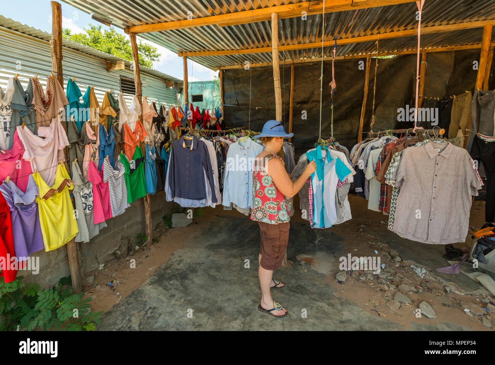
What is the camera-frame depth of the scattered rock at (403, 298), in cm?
330.9
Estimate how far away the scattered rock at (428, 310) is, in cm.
306.4
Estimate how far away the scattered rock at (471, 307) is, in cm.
310.4
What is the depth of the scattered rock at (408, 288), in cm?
352.1
